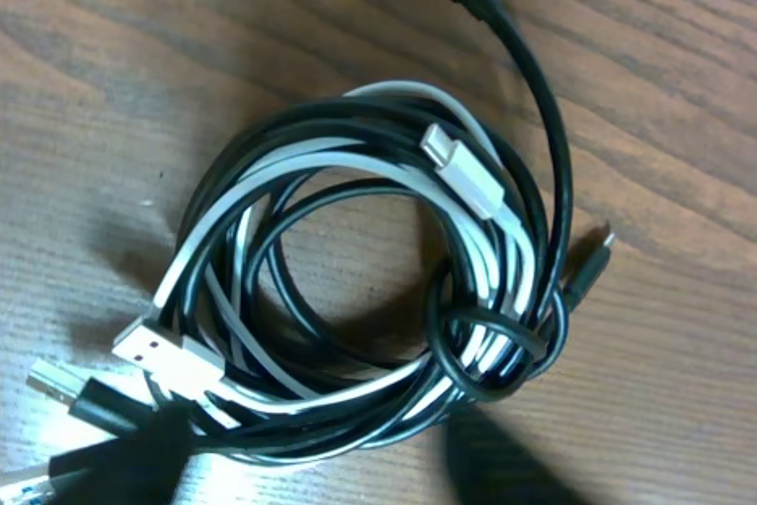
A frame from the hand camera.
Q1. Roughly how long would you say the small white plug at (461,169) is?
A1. 2.4 cm

